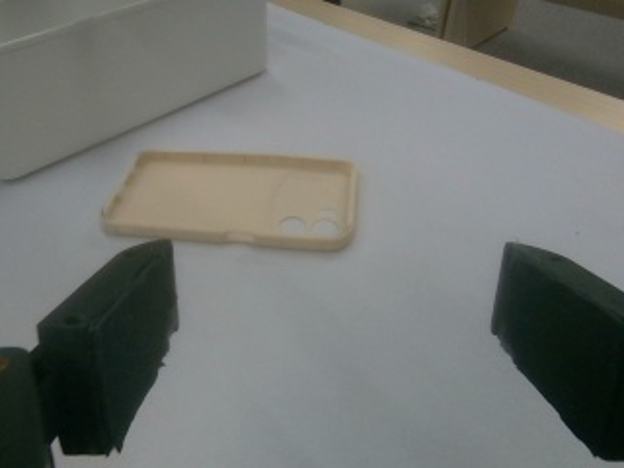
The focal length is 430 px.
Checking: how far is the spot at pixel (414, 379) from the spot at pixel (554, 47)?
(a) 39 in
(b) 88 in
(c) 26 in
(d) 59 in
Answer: b
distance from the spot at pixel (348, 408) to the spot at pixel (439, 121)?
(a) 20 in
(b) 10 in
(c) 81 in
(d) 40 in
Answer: b
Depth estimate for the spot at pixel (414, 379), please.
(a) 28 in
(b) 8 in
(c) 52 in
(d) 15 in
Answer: b
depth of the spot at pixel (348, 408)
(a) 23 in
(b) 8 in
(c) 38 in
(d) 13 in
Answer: b
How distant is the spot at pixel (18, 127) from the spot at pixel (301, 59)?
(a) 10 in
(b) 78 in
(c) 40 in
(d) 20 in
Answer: a
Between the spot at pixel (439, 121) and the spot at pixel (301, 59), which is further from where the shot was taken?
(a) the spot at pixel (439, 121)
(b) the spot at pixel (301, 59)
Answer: b
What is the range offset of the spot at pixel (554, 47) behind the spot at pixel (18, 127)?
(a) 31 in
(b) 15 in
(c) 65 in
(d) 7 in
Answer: c
